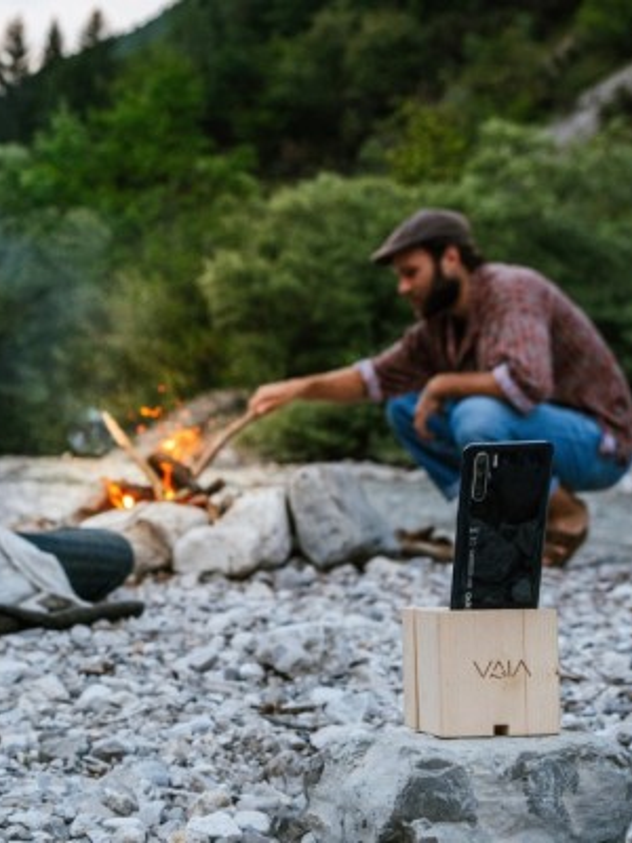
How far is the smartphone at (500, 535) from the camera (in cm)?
237.7
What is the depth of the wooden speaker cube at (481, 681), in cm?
241.6
